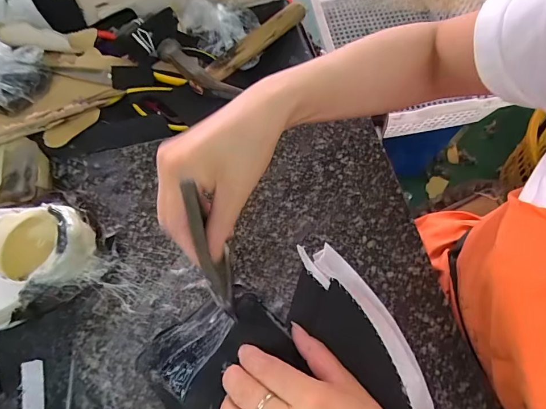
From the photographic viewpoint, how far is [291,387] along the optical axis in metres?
0.25

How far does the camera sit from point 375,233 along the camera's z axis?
0.38m

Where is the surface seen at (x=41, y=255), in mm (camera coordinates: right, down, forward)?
(-216, 48, 362)

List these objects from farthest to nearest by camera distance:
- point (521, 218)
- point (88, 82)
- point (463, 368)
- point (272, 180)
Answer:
point (88, 82), point (272, 180), point (463, 368), point (521, 218)

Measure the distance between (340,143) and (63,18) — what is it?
14.61 inches

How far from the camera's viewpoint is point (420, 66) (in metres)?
0.32

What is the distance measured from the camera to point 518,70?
0.737ft

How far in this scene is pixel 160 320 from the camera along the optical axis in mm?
355

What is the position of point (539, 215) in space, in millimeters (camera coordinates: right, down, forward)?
(160, 6, 215)

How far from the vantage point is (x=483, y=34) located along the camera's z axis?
23.5 centimetres

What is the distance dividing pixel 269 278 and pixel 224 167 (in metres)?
0.15

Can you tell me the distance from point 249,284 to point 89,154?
232mm

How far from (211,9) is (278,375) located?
42.4 cm

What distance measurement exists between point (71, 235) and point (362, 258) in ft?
0.88

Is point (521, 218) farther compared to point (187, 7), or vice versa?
point (187, 7)

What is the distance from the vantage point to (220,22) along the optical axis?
46.9 cm

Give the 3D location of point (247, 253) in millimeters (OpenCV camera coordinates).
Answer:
(-25, 48, 375)

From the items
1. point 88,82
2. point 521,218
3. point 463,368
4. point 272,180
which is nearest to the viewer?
point 521,218

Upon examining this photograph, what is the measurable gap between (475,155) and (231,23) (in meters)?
1.06

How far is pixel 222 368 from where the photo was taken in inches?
11.80

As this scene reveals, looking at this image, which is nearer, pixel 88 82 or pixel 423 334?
pixel 423 334

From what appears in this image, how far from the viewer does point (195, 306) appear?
1.181 feet

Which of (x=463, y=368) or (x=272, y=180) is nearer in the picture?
(x=463, y=368)
